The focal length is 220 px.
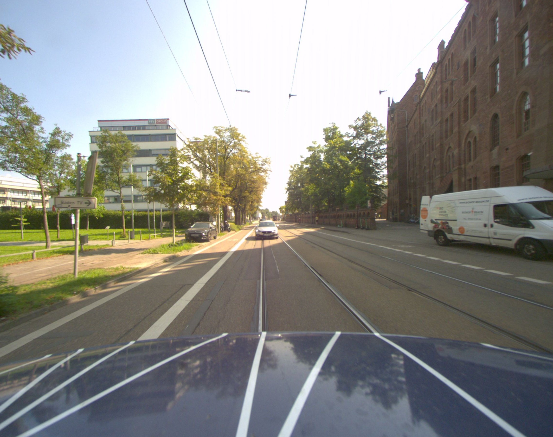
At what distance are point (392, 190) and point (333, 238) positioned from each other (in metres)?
45.9

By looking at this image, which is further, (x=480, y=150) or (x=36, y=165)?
(x=480, y=150)

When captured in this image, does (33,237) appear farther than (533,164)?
Yes

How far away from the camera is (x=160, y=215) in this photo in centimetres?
3749

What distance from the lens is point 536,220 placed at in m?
7.43

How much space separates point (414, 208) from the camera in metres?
42.0

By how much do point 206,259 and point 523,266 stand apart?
11.1 m

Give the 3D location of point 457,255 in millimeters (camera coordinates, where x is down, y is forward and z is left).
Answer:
(1523, 9412, -7364)

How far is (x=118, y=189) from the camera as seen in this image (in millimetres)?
17853

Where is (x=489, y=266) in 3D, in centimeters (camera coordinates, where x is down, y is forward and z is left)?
(152, 730, -667)

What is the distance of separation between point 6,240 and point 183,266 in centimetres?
2276

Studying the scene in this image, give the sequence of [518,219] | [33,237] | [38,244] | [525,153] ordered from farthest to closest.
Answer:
1. [33,237]
2. [38,244]
3. [525,153]
4. [518,219]

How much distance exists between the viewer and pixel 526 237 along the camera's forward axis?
24.7ft

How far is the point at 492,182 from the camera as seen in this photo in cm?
1759

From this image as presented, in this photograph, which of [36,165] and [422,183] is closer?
[36,165]

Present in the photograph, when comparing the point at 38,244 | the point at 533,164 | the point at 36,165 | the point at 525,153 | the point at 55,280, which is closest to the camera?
the point at 55,280

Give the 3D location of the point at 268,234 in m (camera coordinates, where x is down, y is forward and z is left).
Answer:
(1.21, 15.96, 0.68)

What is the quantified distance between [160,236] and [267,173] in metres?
19.0

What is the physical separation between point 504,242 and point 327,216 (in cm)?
2974

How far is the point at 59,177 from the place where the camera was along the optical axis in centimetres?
1865

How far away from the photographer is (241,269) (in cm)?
736

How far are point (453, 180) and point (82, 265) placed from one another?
31.3 m

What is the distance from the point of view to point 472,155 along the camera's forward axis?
68.9 ft
